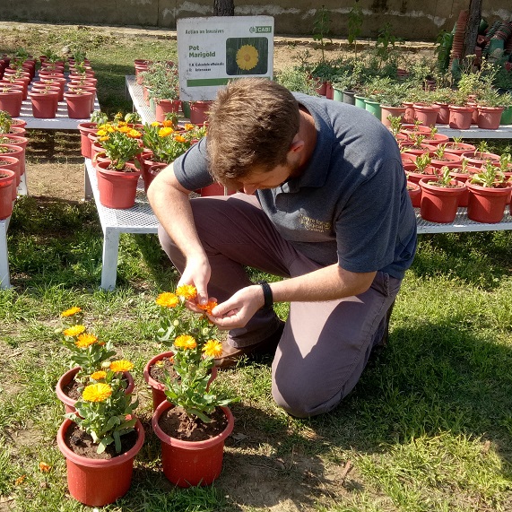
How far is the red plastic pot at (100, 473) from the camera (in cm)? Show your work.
Opposite edges: (56, 441), (144, 441)
True size ≈ 28.1 cm
Size in the image = 144 - 56 = 88 px
Focal length ≈ 660 px
Distance from the camera = focal length · true size / size in the image = 660 · 28.1 / 88 = 210.8 cm
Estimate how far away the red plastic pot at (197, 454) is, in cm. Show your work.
Opposite edges: (175, 406), (175, 485)
True size ≈ 26.4 cm
Size in the image = 485 - 406 = 79 px
Distance from the camera = focal length · true size / size in the image = 660 · 26.4 / 79 = 220.6 cm
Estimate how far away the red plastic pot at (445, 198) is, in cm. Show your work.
Opposite edges: (421, 189), (466, 189)
True size ≈ 26.3 cm
Size in the image = 466 - 421 = 45 px
Distance from the camera = focal length · true size / size in the image = 660 · 26.3 / 45 = 385.7 cm
